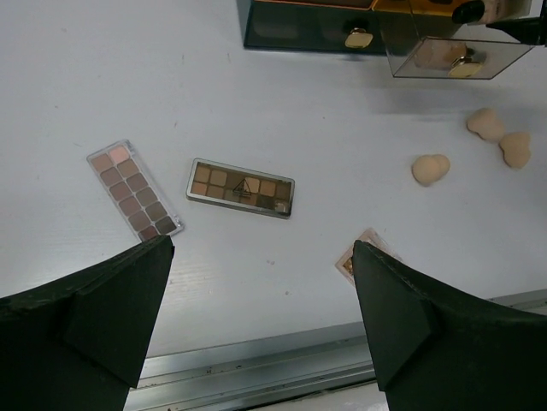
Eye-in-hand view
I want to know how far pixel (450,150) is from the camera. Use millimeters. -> Approx. 515 mm.
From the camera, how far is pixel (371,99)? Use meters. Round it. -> Approx. 0.51 m.
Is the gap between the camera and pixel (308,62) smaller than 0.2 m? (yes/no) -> No.
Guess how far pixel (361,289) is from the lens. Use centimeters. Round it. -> Approx. 13 cm.
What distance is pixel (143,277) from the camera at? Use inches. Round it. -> Approx. 5 in.
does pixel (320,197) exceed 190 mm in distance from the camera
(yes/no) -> Yes.
